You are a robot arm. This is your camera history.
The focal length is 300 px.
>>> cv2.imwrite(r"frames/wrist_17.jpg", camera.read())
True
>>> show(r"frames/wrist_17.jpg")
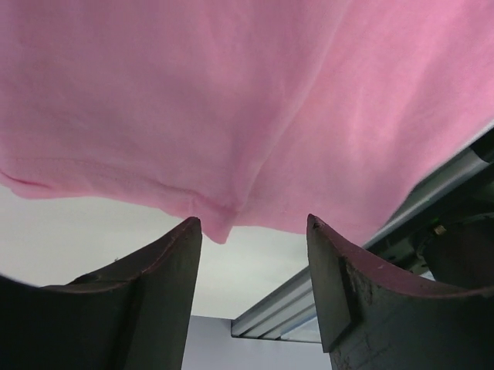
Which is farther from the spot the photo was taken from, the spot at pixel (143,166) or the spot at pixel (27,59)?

The spot at pixel (143,166).

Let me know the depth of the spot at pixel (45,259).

230 mm.

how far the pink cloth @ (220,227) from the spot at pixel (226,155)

62 mm.

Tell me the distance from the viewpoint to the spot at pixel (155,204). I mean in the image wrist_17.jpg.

191 mm.

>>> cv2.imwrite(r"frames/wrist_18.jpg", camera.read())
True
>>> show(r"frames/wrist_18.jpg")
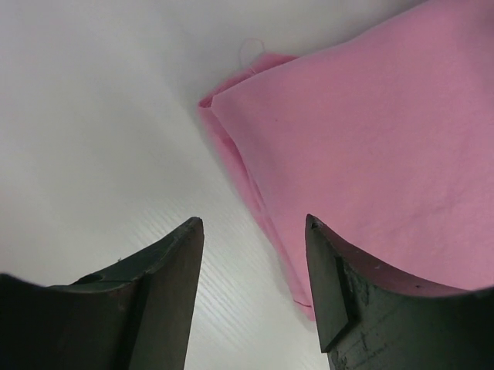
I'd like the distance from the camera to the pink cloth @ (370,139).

214 mm.

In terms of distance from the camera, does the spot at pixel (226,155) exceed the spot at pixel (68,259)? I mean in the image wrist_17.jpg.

No.

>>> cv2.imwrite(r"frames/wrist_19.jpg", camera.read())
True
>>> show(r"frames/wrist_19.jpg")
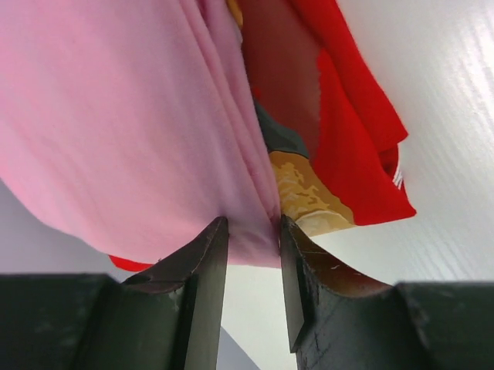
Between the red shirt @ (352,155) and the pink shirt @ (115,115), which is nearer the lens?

The red shirt.

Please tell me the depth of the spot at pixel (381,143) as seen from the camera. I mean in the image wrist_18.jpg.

214 mm.

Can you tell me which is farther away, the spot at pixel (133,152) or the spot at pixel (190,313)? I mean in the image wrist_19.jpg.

The spot at pixel (133,152).

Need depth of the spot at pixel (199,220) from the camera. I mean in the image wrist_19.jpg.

161 mm.

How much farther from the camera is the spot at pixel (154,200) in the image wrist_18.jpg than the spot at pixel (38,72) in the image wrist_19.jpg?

67 mm.

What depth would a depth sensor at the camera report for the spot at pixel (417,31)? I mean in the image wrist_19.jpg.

105 mm.

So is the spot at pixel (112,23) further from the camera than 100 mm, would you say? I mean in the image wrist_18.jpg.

Yes.

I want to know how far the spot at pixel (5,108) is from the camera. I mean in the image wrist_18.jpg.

205 mm.

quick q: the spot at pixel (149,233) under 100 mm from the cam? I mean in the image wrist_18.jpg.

No.

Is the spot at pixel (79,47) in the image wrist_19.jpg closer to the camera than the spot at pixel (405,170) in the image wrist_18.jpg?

Yes.

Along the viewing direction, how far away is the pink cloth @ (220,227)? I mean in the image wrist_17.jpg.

206 mm.

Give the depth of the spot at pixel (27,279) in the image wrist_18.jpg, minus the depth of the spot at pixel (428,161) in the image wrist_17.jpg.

54 mm.

